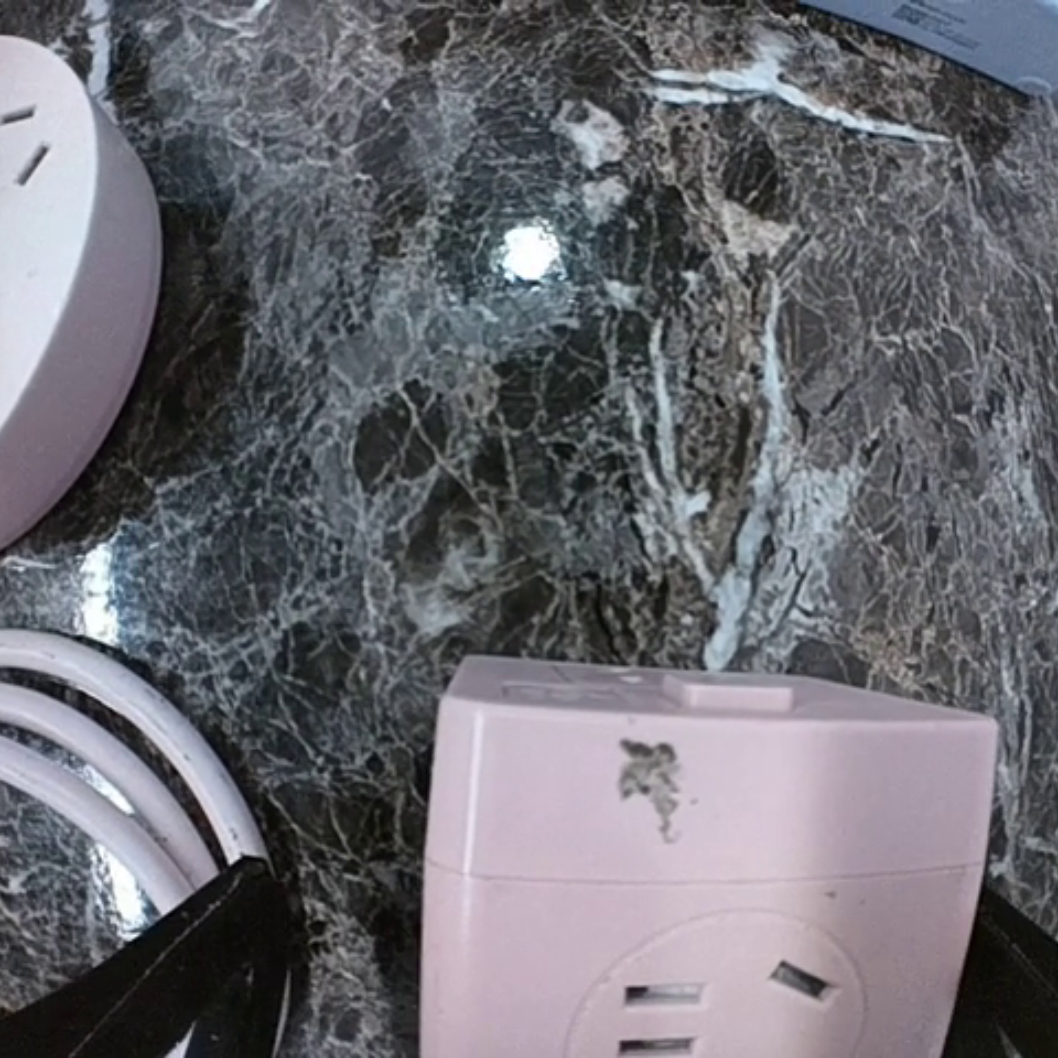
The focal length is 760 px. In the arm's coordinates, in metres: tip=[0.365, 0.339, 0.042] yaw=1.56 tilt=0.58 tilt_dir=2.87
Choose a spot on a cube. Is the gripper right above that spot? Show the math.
Cube: pixel (708, 849)
Going straight down, the gripper lands at: (601, 914)
Offset right in the image ≈ 0.005 m
Offset up in the image ≈ 0.020 m
Image right, in the arm's axes = (cos(yaw), sin(yaw)) = (cos(1.56), sin(1.56)) = (0.011, 1.000)
Image up, in the arm's axes = (-sin(yaw), cos(yaw)) = (-1.000, 0.011)
Move = offset right × image right + offset up × image up = 0.005 × (0.011, 1.000) + 0.020 × (-1.000, 0.011) = (-0.020, 0.005) m
New position = tip + move = (0.365, 0.339) + (-0.020, 0.005) = (0.345, 0.344) m
Length of the move = √((-0.020)² + 0.005²) = 0.021 m
Lined up (within 0.02 m)? 0.021 ≥ 0.02, so no
